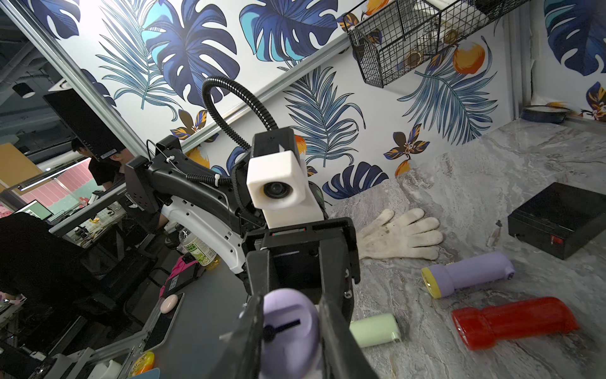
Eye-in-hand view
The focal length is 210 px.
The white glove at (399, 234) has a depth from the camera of 47.8 cm.
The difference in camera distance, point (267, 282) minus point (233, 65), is -42.2 cm.
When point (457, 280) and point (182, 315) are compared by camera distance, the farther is point (182, 315).
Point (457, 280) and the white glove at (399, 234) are 14.4 cm apart.
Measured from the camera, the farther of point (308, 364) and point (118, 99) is point (118, 99).
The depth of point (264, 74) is 58.0 cm.
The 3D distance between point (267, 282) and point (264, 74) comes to 55.6 cm.
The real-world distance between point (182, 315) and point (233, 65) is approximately 69.6 cm.
